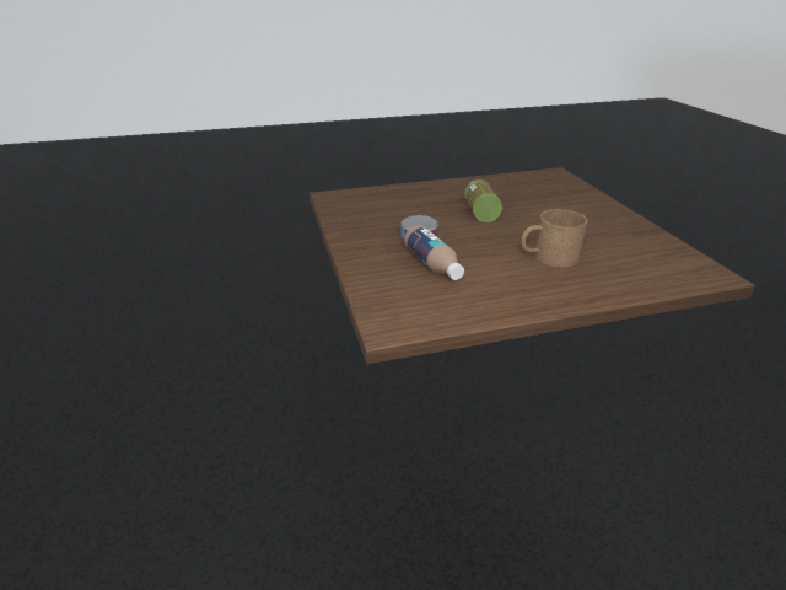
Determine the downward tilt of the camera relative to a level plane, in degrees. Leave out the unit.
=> 32
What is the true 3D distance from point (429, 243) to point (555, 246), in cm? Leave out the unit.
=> 25.4
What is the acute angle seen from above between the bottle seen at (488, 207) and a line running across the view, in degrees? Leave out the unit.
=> 85
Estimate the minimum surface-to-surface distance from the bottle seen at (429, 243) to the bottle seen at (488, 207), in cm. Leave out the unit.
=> 16.8
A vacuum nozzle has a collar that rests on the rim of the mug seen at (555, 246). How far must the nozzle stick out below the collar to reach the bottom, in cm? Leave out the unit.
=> 8.4
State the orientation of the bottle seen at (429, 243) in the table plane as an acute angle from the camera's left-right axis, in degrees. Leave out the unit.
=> 65
